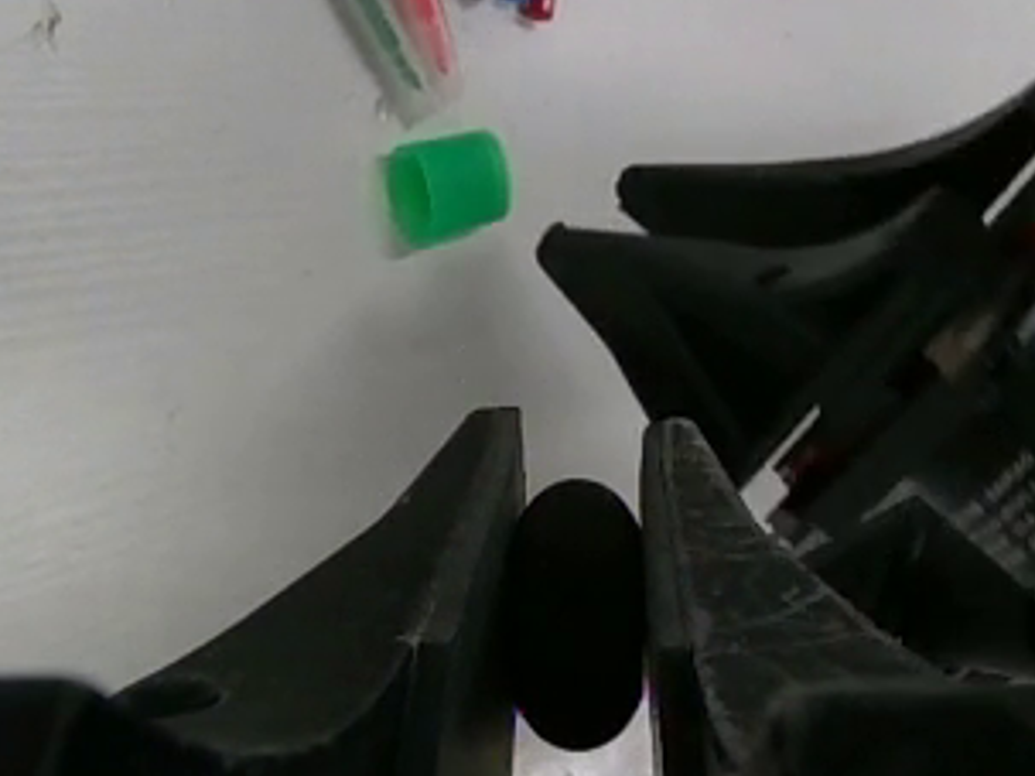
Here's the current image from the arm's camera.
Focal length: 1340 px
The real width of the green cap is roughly 3.1 cm.
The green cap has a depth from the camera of 34.9 cm.
